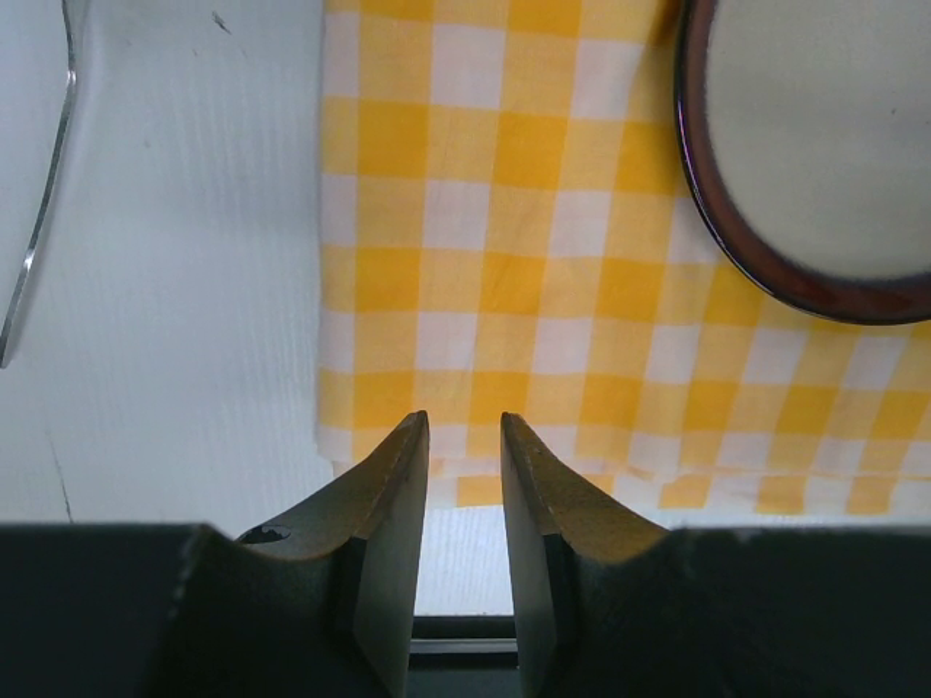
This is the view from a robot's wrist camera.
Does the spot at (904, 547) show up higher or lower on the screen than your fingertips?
In the shot, the spot at (904, 547) appears lower than the fingertips.
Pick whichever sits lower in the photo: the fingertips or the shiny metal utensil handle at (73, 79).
In the photo, the fingertips appear lower than the shiny metal utensil handle at (73, 79).
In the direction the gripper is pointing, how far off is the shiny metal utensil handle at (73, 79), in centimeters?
11.3 centimeters in the pointing direction.
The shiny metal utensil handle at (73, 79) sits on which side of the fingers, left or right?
Left.
